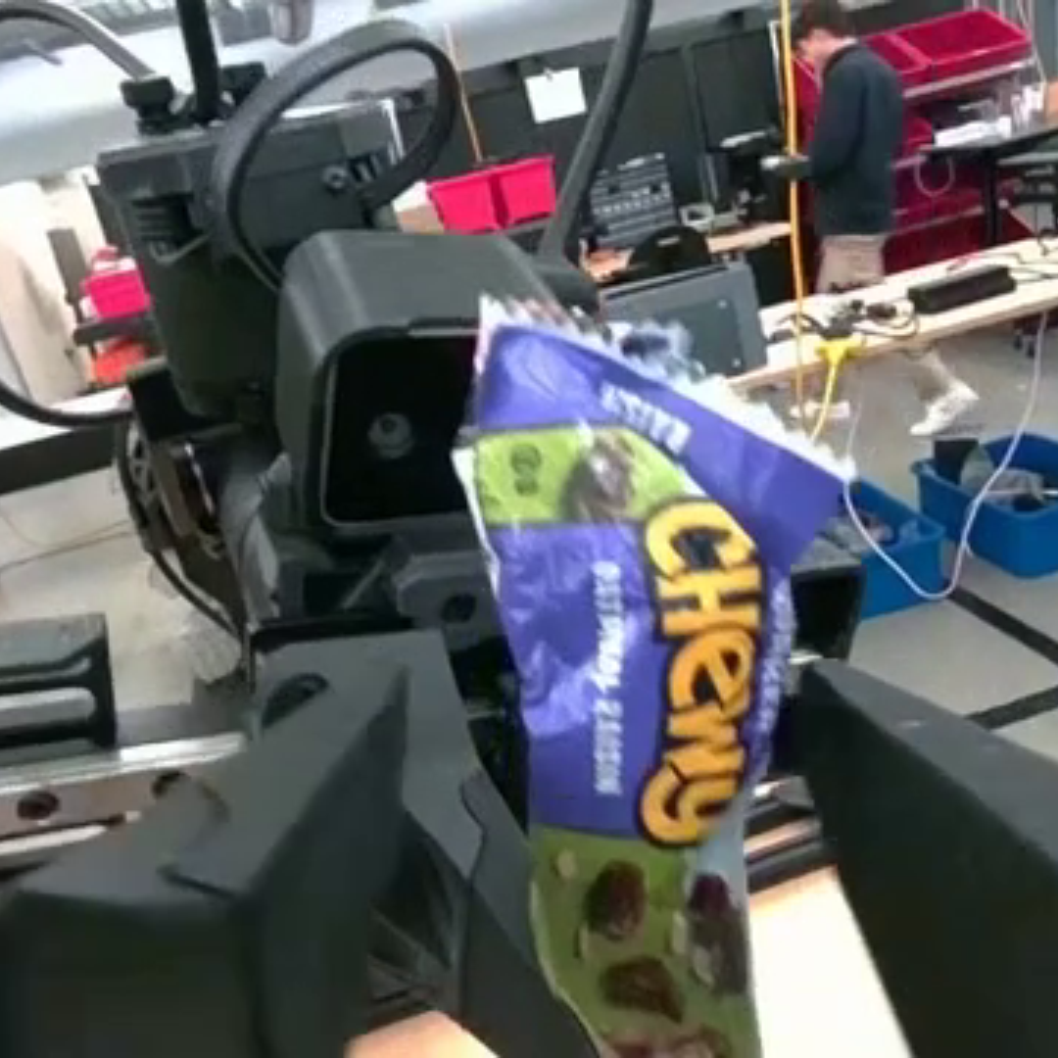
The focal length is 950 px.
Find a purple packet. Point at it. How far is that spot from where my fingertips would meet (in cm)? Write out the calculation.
Where the fingertips would meet: at (605, 697), depth ≈ 10.9 cm
Purple packet: at (656, 504), depth ≈ 9.3 cm
Ahead = object depth - fingertip depth = 9.3 - 10.9 = -1.6 cm
Right of the fingertips ≈ 0.4 cm
Down from the fingertips ≈ -2.2 cm
Straight-line distance = √(ahead² + right² + down²) = √((-1.6)² + 0.4² + (-2.2)²) = 2.7 cm
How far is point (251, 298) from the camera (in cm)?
21.8
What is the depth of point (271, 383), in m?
0.23
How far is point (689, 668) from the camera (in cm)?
9.3
